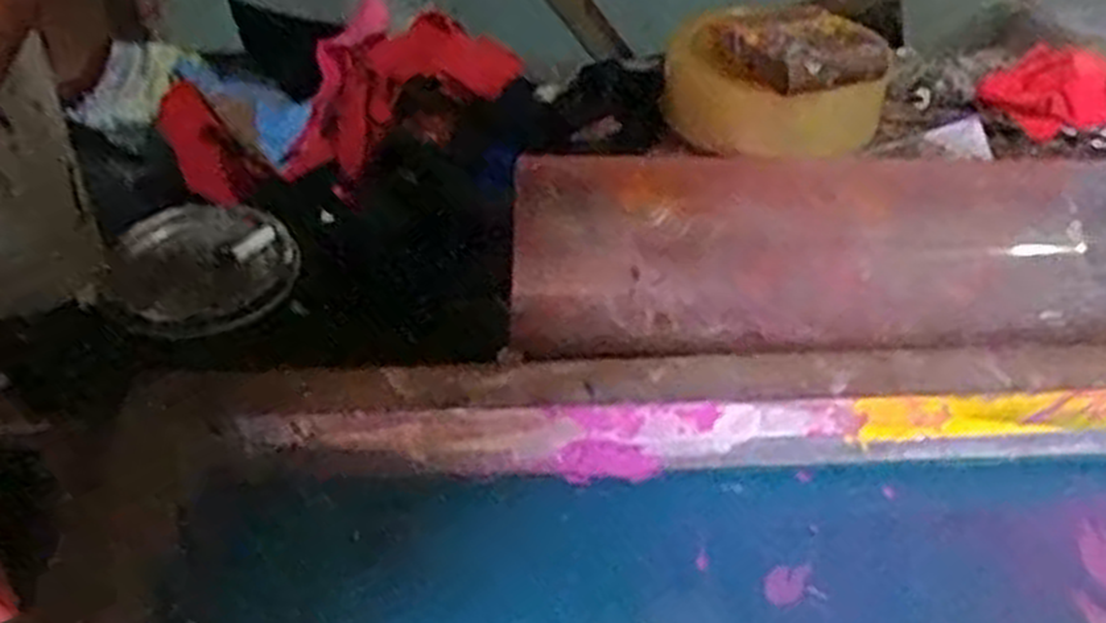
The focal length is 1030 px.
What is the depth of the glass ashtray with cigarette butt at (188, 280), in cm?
55.2
